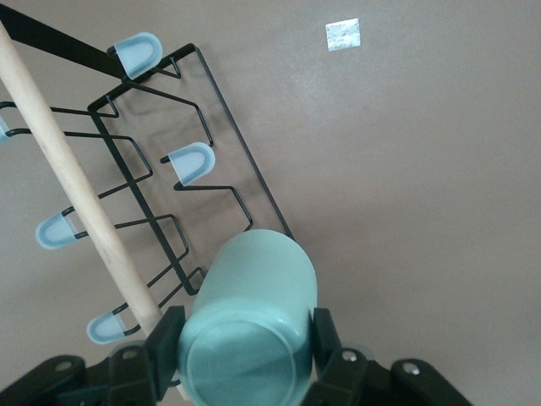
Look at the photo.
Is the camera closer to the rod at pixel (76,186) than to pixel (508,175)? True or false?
true
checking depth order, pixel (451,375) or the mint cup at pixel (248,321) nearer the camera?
Should be the mint cup at pixel (248,321).
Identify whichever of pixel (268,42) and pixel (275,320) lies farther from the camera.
Pixel (268,42) is deeper.
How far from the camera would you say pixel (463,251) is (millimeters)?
328 mm or so.
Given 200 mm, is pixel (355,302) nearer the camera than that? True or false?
false
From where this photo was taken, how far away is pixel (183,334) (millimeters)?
Pixel (183,334) sits about 132 mm away.
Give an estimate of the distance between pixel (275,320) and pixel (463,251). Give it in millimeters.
I'd say 279 mm.
